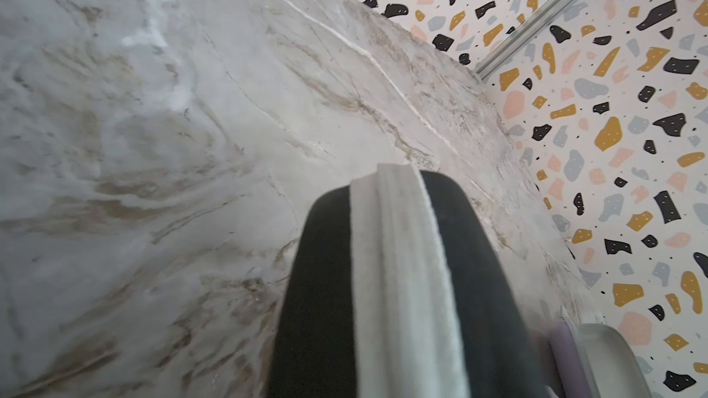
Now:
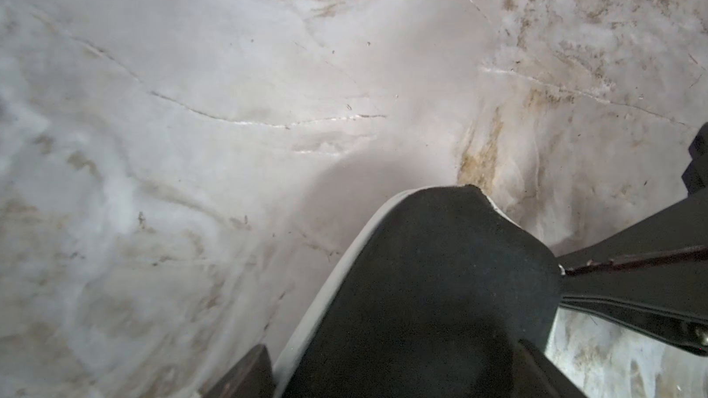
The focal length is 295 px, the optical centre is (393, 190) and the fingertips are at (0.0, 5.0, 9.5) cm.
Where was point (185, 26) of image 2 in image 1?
[257, 62]
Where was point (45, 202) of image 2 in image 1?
[139, 69]
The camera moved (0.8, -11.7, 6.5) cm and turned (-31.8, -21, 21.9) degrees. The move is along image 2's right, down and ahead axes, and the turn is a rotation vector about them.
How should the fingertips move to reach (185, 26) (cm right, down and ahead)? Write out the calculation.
Match in image 1: (257, 62)
Lens distortion: small
With the camera's turn undone = (257, 62) rotated by (31.8, 21, -21.9) degrees = (260, -103)
Shift in y = -103 − 26 = -129 px
Pixels from centre = -103 − 190 = -293 px
Depth = (focal length × move down − pixels from centre × move ahead) ÷ shift = (295 × (-11.7) − (-293) × 6.5) ÷ (-129) = (-3451.5 − (-1904.5)) ÷ (-129) = -1547 ÷ (-129) = 12.0 cm
Right of the camera ≈ -8.4 cm
Down from the camera ≈ -6.3 cm
Offset = (right, down, depth) − fingertips = (-8.4, -6.3, 12.0) − (0.0, 5.0, 9.5) = (-8.4, -11.3, 2.5) cm
Is that point where the fingertips would close? no
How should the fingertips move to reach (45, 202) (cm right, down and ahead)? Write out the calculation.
Match in image 1: (139, 69)
Lens distortion: small
With the camera's turn undone = (139, 69) rotated by (31.8, 21, -21.9) degrees = (184, -13)
Shift in y = -13 − 202 = -215 px
Pixels from centre = -13 − 190 = -203 px
Depth = (focal length × move down − pixels from centre × move ahead) ÷ shift = (295 × (-11.7) − (-203) × 6.5) ÷ (-215) = (-3451.5 − (-1319.5)) ÷ (-215) = -2132 ÷ (-215) = 9.9 cm
Right of the camera = (x − centre x) × depth ÷ focal length = (45 − 393) × 9.9 ÷ 295 = -11.7 cm
Down from the camera = (y − centre y) × depth ÷ focal length = (202 − 190) × 9.9 ÷ 295 = 0.4 cm
Offset = (right, down, depth) − fingertips = (-11.7, 0.4, 9.9) − (0.0, 5.0, 9.5) = (-11.7, -4.6, 0.4) cm
Is that point where the fingertips would close? no
